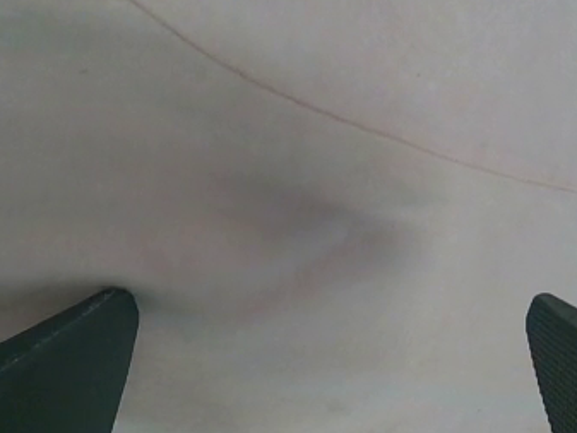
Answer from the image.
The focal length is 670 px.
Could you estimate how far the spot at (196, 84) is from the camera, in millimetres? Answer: It's roughly 146 mm from the lens.
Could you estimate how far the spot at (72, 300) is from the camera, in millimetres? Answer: It's roughly 151 mm from the lens.
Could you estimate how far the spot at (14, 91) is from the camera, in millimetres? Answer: It's roughly 133 mm from the lens.
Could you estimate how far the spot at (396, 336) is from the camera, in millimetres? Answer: It's roughly 189 mm from the lens.
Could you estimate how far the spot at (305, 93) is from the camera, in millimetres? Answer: It's roughly 156 mm from the lens.
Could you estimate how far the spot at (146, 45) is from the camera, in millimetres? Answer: It's roughly 140 mm from the lens.
